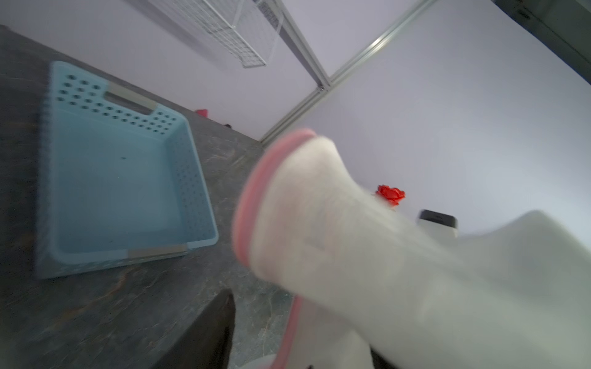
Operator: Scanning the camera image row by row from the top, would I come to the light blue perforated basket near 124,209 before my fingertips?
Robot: yes
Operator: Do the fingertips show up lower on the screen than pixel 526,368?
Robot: no
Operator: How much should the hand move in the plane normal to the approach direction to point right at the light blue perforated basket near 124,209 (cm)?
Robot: left by 29.5 cm, then down by 11.0 cm
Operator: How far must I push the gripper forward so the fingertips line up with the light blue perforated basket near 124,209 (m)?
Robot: roughly 0.232 m
